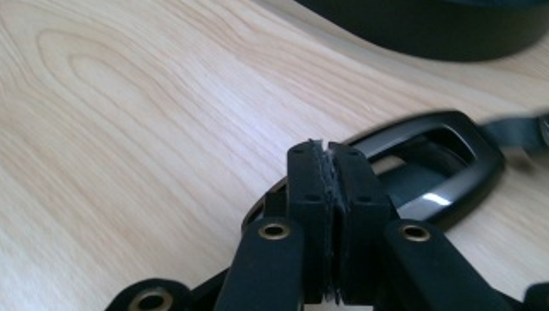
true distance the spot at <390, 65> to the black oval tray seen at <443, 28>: 2.5 centimetres
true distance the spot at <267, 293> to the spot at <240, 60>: 12.1 centimetres
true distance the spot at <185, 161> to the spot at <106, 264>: 4.1 centimetres
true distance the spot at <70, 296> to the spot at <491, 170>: 13.3 centimetres
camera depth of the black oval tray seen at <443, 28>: 15.0 centimetres
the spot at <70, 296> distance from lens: 10.7 centimetres
